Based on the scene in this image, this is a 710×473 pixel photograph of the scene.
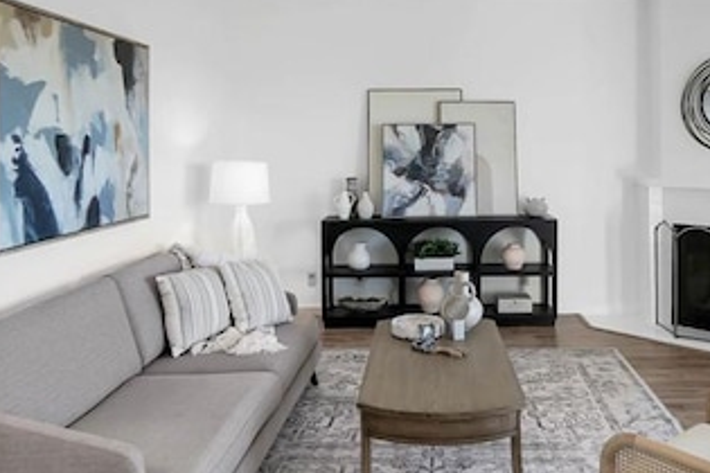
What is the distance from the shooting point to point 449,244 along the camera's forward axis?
15.9 feet

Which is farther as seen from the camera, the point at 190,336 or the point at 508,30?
the point at 508,30

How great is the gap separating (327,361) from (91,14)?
8.03 ft

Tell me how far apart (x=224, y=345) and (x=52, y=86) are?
1380mm

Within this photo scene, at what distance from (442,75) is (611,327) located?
7.73ft

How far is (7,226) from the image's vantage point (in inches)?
102

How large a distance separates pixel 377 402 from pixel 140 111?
82.8 inches

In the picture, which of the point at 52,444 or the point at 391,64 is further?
the point at 391,64

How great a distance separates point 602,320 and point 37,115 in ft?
13.3

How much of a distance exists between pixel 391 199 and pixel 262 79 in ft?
4.71

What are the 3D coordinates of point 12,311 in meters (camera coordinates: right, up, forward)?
(-1.28, -0.26, 2.69)

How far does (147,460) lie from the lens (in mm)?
2208

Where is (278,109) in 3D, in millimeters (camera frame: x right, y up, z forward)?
(-603, 1058, 5189)

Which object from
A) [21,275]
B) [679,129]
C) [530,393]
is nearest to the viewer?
[21,275]

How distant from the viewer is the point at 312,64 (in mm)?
5089

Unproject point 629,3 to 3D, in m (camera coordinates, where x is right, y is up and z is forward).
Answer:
(2.22, 1.88, 4.65)

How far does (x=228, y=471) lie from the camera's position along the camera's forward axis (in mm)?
2372

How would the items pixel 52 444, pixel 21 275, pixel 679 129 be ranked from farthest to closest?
pixel 679 129
pixel 21 275
pixel 52 444

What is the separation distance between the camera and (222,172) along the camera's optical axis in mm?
4092

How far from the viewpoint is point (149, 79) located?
145 inches

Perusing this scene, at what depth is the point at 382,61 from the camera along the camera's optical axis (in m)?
5.01

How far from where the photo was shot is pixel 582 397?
352 centimetres
